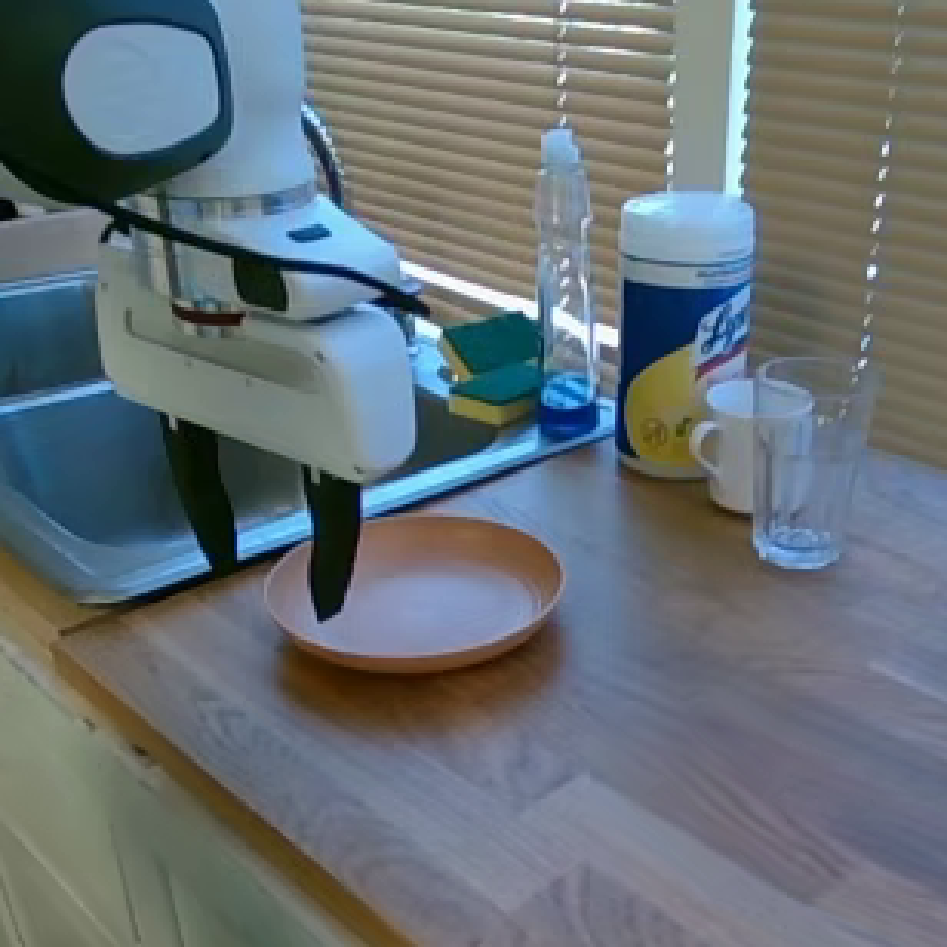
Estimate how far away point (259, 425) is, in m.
0.596
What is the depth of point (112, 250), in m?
0.629
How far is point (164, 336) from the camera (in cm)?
61.5
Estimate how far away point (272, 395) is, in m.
0.581
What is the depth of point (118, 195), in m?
0.470
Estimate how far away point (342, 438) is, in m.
0.563
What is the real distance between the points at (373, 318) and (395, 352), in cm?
1.8
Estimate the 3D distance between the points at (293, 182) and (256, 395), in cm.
10.1
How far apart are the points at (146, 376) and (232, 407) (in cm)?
6.7
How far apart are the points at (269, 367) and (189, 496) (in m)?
0.127
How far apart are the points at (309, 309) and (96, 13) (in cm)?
13.3
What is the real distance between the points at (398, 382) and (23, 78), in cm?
19.3
